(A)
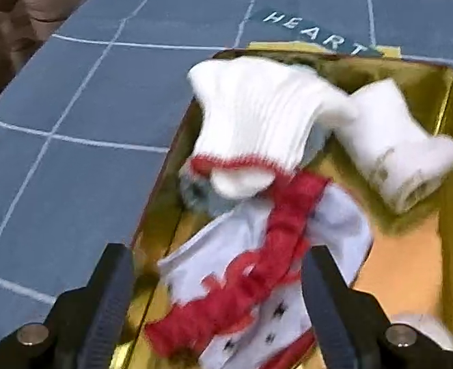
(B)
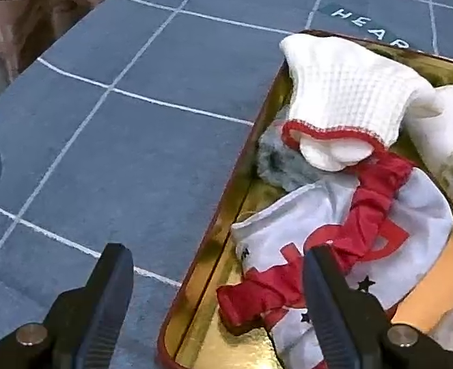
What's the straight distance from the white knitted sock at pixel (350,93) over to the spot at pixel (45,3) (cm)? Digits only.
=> 58.8
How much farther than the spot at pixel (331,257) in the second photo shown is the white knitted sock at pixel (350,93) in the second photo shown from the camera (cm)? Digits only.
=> 10.3
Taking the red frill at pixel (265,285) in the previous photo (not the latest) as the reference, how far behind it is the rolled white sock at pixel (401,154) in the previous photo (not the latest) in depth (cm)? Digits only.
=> 3.0
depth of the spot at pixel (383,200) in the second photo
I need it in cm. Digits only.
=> 19.2
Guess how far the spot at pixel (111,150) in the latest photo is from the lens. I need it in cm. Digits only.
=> 26.9
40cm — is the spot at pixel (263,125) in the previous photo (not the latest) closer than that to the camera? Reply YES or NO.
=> YES
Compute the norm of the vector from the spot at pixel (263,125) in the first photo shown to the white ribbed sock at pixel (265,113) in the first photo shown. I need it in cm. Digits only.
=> 0.8
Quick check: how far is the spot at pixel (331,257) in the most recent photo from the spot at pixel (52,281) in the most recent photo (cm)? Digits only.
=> 16.3
